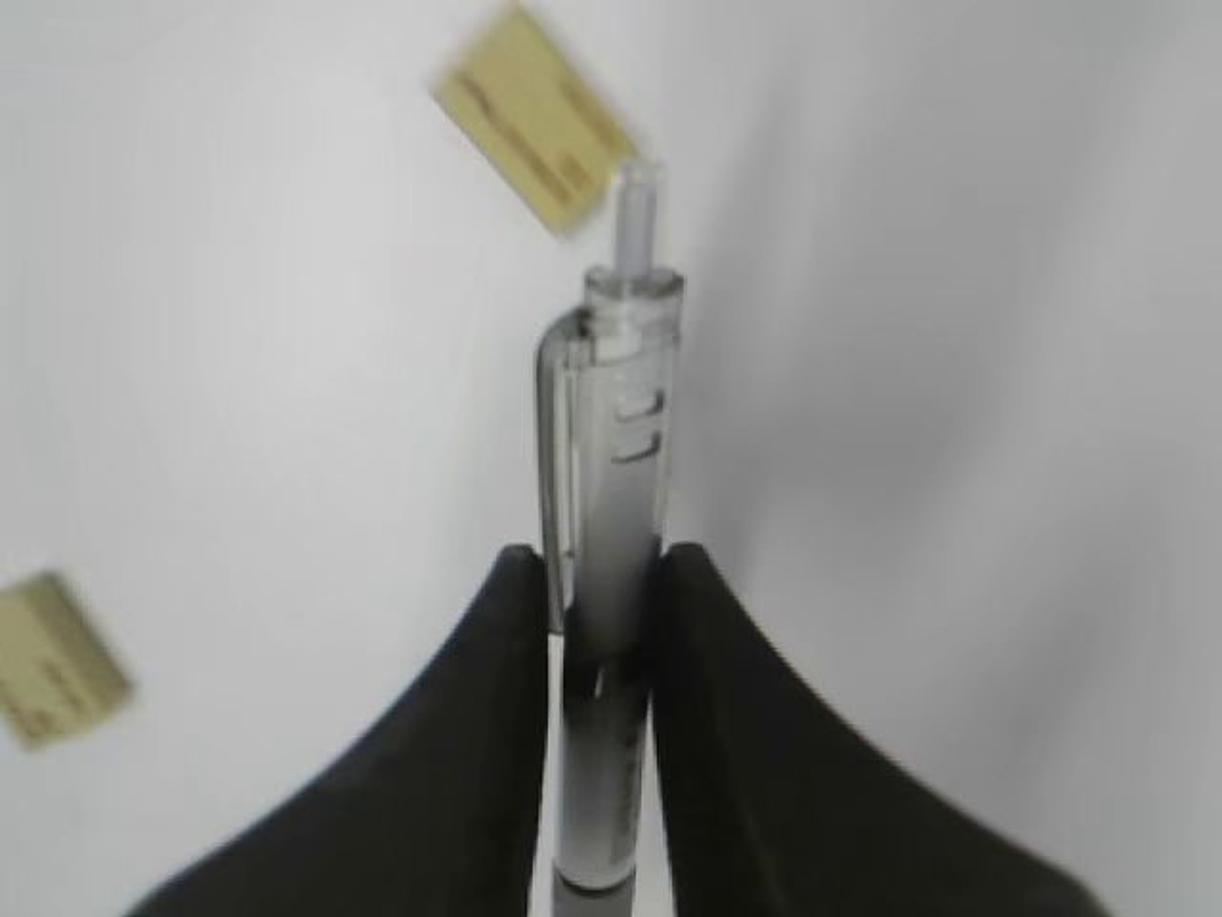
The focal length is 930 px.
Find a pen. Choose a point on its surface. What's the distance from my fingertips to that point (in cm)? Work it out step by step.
Where the fingertips would meet: at (606, 619), depth ≈ 12.1 cm
Pen: at (615, 633), depth ≈ 10.9 cm
Ahead = object depth - fingertip depth = 10.9 - 12.1 = -1.2 cm
Right of the fingertips ≈ 0.1 cm
Down from the fingertips ≈ -0.1 cm
Straight-line distance = √(ahead² + right² + down²) = √((-1.2)² + 0.1² + (-0.1)²) = 1.2 cm
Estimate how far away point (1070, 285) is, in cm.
18.2
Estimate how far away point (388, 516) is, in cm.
19.6
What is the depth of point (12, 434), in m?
0.19
